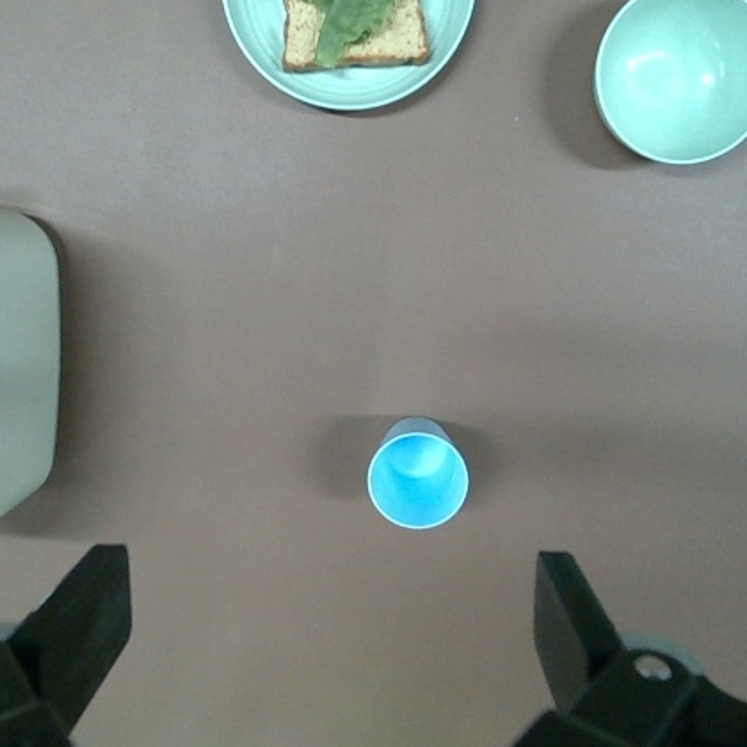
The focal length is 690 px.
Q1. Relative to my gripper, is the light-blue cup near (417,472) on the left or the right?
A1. Going by the photo, right.

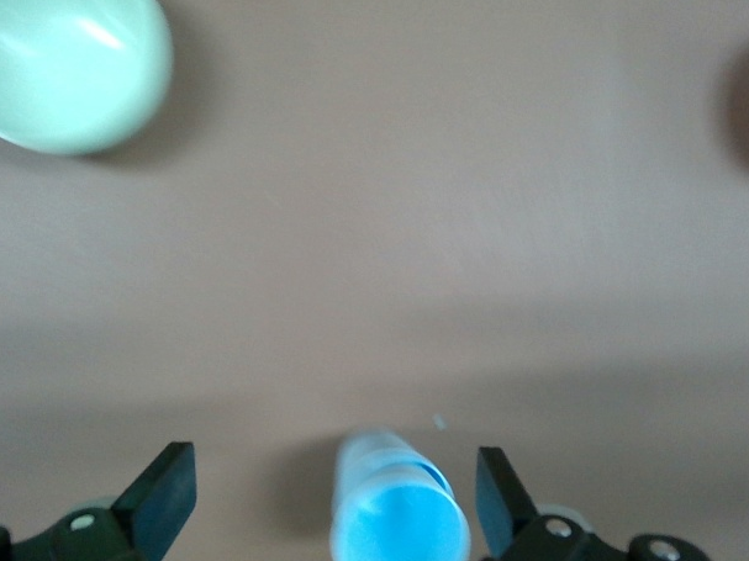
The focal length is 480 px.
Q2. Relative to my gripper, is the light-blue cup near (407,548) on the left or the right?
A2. Going by the photo, right.

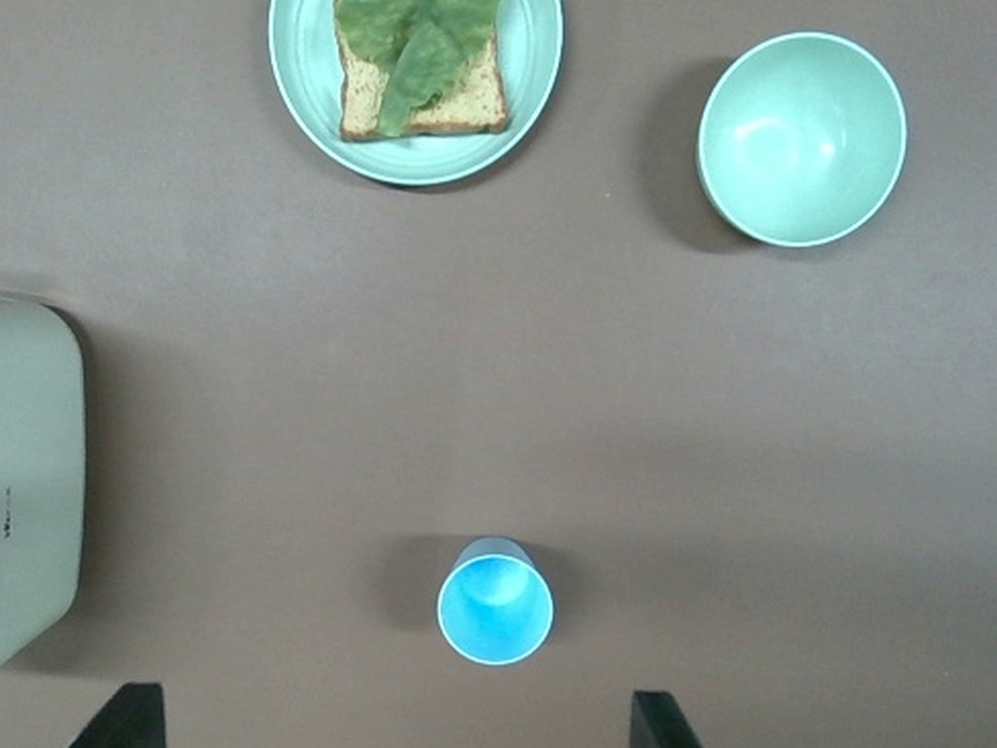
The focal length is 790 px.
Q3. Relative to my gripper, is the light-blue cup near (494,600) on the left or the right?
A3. Going by the photo, right.

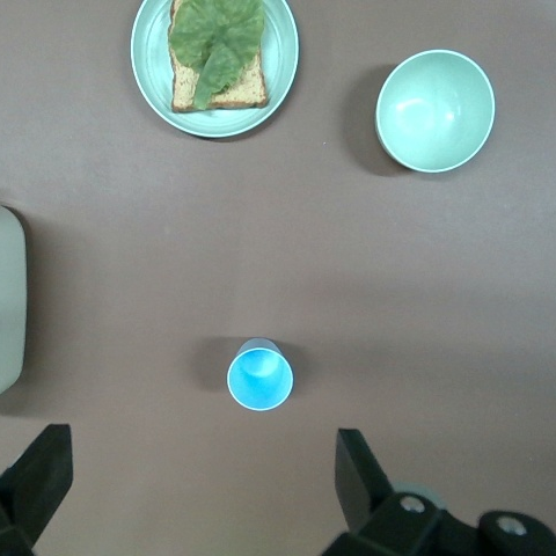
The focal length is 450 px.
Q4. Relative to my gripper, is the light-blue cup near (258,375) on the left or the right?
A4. Going by the photo, right.

